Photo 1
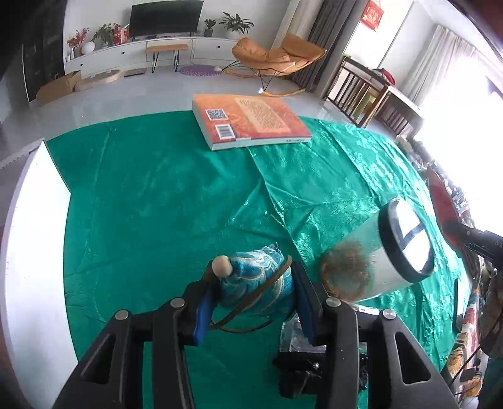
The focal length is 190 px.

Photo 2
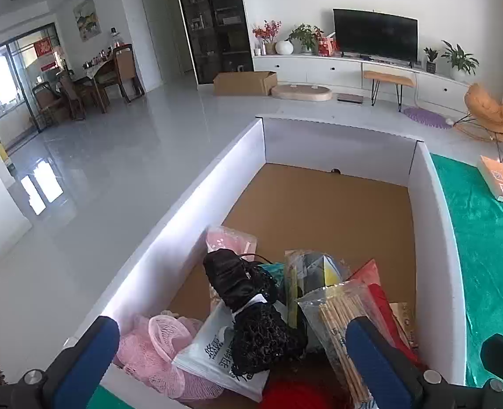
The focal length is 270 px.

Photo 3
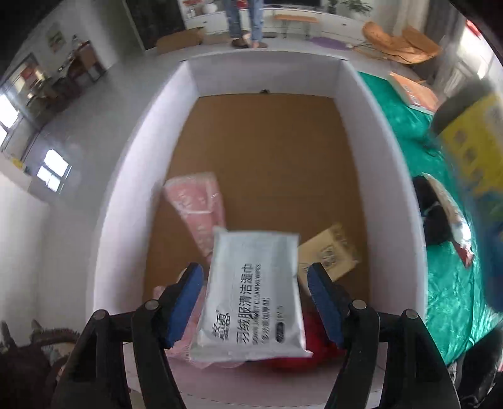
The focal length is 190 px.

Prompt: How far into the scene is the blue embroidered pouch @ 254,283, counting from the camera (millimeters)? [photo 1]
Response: 84

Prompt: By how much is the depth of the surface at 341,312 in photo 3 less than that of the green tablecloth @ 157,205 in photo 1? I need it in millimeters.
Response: 135

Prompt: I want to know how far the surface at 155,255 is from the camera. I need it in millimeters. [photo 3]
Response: 225

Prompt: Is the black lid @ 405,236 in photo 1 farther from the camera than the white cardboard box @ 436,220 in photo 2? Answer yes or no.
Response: no

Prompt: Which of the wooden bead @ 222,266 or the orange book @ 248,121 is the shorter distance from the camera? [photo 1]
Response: wooden bead

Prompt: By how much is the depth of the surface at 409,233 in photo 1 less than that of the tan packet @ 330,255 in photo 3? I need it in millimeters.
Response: 75

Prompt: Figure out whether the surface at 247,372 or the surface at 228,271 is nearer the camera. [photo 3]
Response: surface at 228,271

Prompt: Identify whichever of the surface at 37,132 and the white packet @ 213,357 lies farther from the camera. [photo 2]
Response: surface at 37,132

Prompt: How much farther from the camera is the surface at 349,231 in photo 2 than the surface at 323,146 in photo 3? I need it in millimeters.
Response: 92

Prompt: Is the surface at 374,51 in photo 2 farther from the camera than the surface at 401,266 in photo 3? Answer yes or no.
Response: yes

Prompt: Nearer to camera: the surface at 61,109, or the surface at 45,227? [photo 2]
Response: surface at 45,227

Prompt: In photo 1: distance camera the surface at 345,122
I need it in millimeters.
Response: 1786

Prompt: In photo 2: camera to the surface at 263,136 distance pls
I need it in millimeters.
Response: 497

